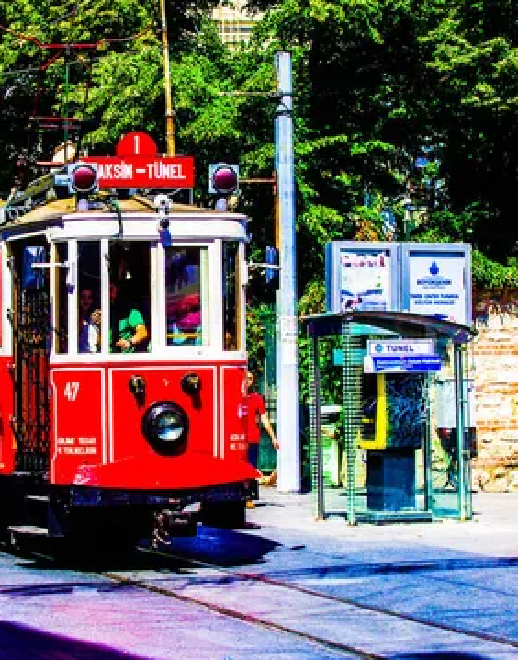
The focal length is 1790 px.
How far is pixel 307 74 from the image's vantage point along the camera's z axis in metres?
30.7

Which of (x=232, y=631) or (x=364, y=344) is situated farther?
(x=364, y=344)

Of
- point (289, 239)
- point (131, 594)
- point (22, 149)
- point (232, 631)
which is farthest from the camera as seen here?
point (22, 149)

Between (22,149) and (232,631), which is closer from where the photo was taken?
(232,631)

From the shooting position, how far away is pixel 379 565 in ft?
53.7

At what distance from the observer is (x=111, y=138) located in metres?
30.9

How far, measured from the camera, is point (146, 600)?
13801 millimetres

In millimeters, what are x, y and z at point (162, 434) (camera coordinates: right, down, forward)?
(-832, 903, 15448)

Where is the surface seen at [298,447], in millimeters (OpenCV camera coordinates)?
(577, 1719, 26220)

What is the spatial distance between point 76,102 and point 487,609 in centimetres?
1980

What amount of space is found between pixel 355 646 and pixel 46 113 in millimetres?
24926

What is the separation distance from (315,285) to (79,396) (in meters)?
13.8

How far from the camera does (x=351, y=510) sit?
20.5 m

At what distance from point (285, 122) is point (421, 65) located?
5.16 metres

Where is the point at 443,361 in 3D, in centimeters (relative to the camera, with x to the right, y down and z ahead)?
(220, 37, 2136)

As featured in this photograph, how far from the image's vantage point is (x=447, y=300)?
81.9ft

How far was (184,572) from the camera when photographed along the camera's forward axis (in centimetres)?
1606

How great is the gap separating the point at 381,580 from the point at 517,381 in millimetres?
11978

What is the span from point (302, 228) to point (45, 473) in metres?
14.5

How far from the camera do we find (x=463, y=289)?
25040 mm

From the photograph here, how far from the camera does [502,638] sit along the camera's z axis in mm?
11675

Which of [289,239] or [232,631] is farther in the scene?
[289,239]

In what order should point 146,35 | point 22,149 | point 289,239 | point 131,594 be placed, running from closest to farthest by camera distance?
point 131,594 < point 289,239 < point 146,35 < point 22,149
